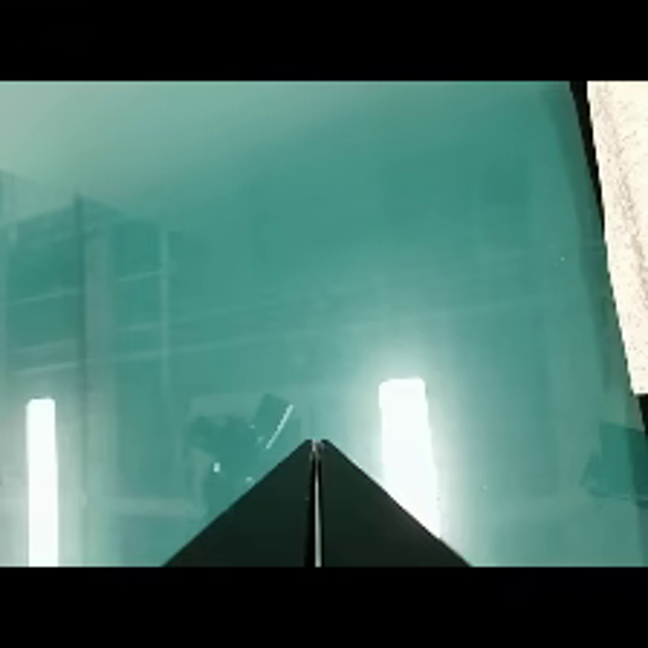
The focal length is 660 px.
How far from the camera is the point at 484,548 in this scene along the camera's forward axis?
0.372m

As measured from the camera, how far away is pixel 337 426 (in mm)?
422

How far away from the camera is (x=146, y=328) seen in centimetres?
50.7

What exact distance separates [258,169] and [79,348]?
0.681 ft

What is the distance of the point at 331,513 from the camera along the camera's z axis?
126 mm

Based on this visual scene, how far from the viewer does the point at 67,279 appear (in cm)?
55.2

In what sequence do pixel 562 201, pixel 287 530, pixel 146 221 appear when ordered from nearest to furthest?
pixel 287 530 → pixel 562 201 → pixel 146 221

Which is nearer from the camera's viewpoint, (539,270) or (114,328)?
(539,270)

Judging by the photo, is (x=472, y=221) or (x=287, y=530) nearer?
(x=287, y=530)

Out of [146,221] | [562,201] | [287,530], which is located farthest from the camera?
[146,221]

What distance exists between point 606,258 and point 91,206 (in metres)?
0.388

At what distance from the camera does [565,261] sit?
36.1cm

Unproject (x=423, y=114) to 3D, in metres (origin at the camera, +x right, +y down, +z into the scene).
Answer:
(0.087, -0.151, 0.407)

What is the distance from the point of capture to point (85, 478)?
0.526m

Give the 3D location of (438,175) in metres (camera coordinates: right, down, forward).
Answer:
(0.095, -0.112, 0.400)

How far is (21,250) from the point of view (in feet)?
1.914

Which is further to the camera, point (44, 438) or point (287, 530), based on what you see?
point (44, 438)

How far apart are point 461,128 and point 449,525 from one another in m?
0.234

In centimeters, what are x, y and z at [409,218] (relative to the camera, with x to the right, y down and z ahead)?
(7.9, -8.7, 40.8)

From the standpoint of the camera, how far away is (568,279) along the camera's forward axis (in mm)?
360

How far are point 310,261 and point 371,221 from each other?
4.8 centimetres

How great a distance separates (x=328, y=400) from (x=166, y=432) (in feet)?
0.442

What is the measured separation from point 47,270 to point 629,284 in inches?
17.33
